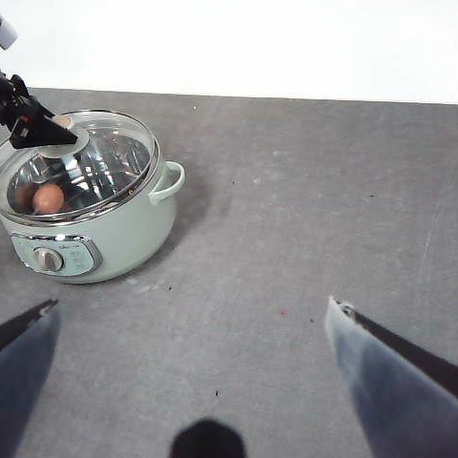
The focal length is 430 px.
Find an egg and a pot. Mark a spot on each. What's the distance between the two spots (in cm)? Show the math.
Egg: at (49, 197), depth ≈ 63.8 cm
Pot: at (118, 243), depth ≈ 55.7 cm
Gap across the image ≈ 13.5 cm
Depth gap = 63.8 − 55.7 = 8.1 cm
Straight-line distance = √(gap across the image² + depth gap²) = √(13.5² + 8.1²) = 15.7 cm
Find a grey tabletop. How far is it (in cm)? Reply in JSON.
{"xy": [319, 210], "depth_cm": 66.0}
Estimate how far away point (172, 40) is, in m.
0.89
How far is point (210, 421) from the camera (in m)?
0.47
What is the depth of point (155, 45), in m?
0.91
